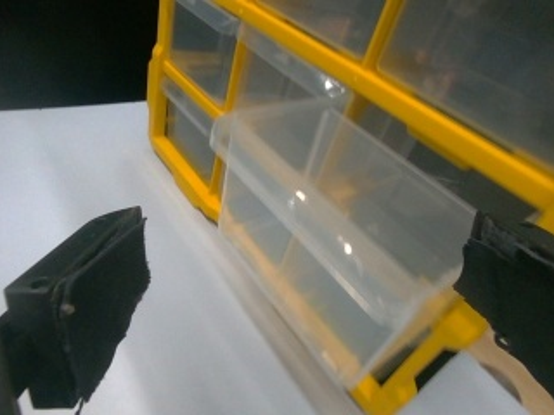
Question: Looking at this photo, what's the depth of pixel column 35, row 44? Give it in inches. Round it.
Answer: 19 in

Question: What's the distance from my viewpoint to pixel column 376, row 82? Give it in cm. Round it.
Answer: 21 cm

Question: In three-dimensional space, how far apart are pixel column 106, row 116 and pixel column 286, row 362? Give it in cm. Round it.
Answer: 40 cm

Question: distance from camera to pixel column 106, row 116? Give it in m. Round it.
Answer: 0.51 m

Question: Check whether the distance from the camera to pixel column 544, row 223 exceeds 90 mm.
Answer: Yes

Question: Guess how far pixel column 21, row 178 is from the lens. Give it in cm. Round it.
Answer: 38 cm

